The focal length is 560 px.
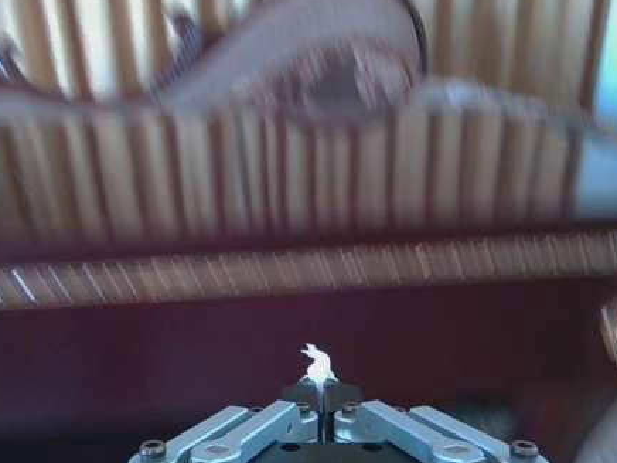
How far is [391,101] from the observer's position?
65.33 inches

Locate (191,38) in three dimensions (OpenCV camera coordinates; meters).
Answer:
(-0.383, -0.629, 1.841)

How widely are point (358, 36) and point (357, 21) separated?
0.569 ft

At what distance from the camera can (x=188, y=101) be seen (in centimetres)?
184.0

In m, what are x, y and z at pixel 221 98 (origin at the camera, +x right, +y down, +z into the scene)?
(-0.265, -0.403, 1.705)

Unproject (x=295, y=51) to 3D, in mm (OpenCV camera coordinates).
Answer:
(-40, -521, 1643)

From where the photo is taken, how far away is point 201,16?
2.29 metres

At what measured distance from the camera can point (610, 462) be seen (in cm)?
124.3

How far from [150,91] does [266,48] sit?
41.1 cm

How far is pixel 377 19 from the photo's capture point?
180.8 centimetres

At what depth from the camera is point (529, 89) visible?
2578 millimetres

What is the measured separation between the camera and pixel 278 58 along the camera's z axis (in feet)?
5.85

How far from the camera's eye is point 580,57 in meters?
2.52

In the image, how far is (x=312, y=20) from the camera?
1790 millimetres

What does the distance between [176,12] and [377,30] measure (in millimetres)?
657
